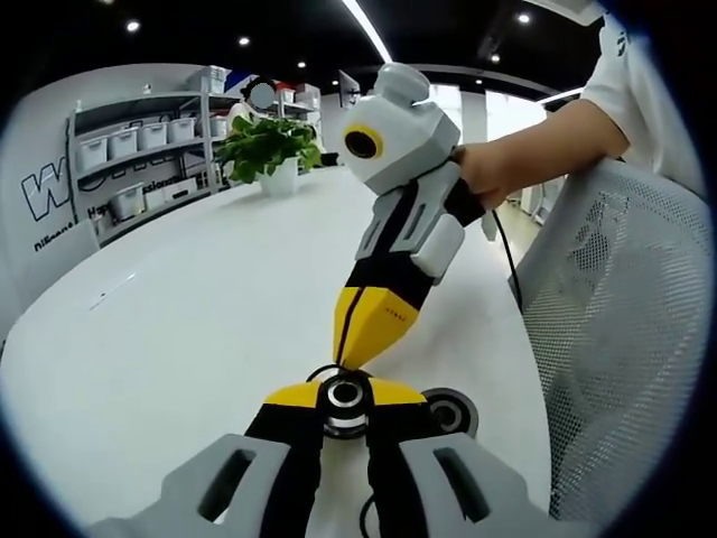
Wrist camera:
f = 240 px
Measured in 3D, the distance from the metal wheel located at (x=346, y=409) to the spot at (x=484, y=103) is 6.419 metres.
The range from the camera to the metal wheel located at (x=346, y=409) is 0.107 metres.
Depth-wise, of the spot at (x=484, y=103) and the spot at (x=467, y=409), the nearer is the spot at (x=467, y=409).
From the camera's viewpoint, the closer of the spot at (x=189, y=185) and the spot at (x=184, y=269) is the spot at (x=184, y=269).
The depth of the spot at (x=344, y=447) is 0.105 metres.
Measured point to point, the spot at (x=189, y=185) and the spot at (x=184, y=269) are 2.415 metres apart.
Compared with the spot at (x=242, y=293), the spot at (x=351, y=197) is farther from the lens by 0.394 metres.
